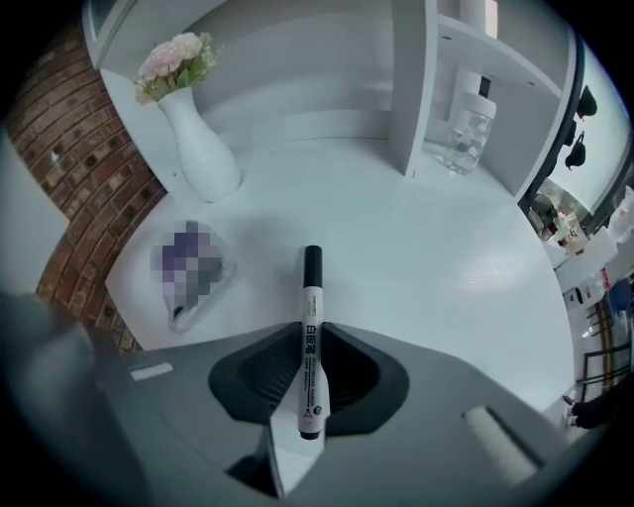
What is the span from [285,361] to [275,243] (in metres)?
0.122

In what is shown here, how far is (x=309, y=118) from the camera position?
338 millimetres

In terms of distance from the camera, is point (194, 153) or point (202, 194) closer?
point (194, 153)

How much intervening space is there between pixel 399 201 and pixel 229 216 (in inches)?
10.06

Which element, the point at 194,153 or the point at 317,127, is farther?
the point at 317,127

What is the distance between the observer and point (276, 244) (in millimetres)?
169

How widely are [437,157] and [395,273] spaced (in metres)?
0.311

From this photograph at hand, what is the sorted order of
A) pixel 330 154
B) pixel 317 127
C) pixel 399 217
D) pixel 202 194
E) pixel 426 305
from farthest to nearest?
pixel 317 127 > pixel 330 154 > pixel 202 194 > pixel 399 217 > pixel 426 305

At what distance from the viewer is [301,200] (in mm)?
210

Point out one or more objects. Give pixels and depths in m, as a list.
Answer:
- marker (311, 296): 0.112 m

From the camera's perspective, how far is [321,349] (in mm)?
98

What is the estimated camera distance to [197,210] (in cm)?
25.0

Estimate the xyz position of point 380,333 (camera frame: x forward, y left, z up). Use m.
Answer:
(0.104, -0.051, -0.066)

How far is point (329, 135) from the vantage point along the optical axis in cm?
36.7

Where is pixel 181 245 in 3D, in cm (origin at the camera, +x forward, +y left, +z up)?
(14.9, 16.6, 0.7)

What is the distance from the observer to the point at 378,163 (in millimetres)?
252

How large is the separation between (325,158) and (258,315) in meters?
0.307

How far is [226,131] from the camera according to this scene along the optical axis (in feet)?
1.370
